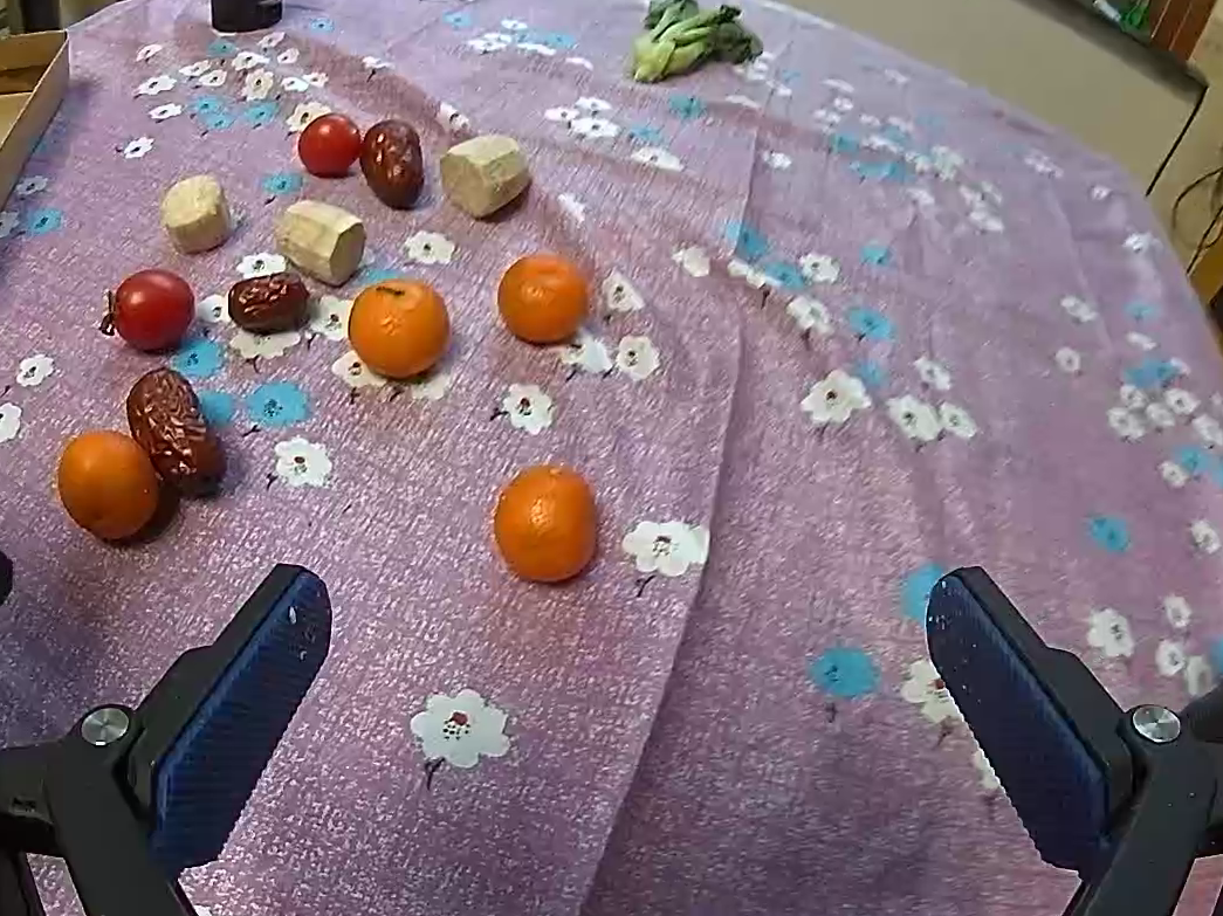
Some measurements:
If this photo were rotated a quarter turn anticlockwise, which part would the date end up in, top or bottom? bottom
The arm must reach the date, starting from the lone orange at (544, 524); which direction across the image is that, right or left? left
